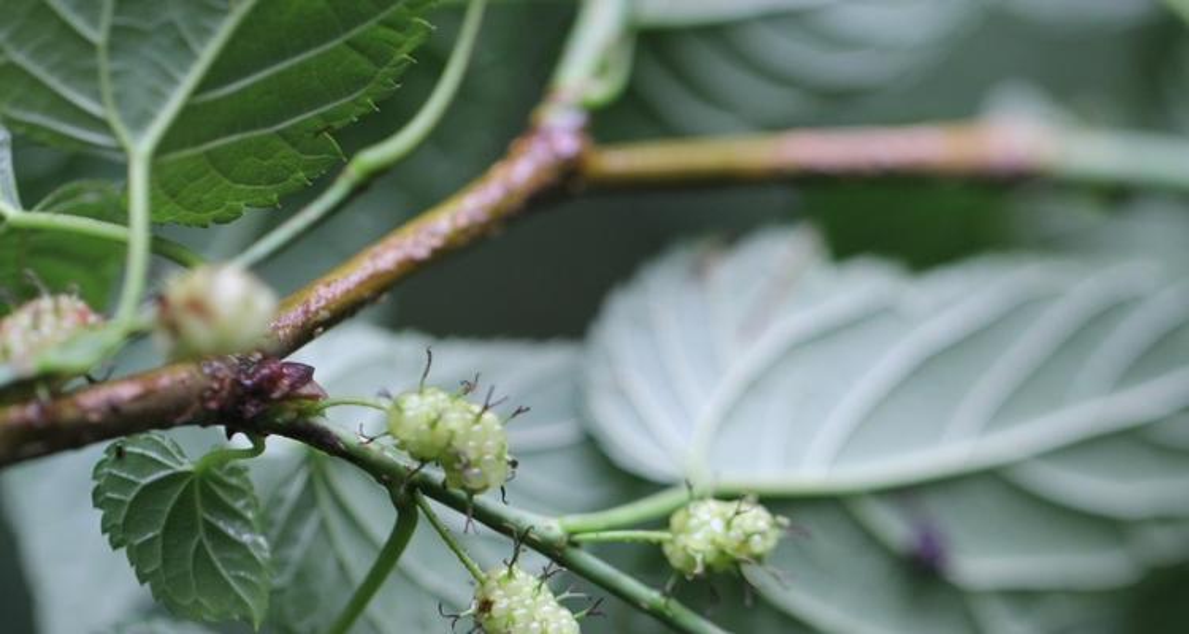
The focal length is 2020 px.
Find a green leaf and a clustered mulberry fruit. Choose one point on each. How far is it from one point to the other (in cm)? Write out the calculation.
Green leaf: pixel (186, 528), depth ≈ 17.8 cm
Clustered mulberry fruit: pixel (452, 438), depth ≈ 16.6 cm
Difference in the image plane ≈ 2.6 cm
Depth difference = 17.8 − 16.6 = 1.2 cm
Total distance = √(difference in the image plane² + depth difference²) = √(2.6² + 1.2²) = 2.9 cm
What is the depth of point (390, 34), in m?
0.18
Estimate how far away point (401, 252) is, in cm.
20.8
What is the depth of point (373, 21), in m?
0.18
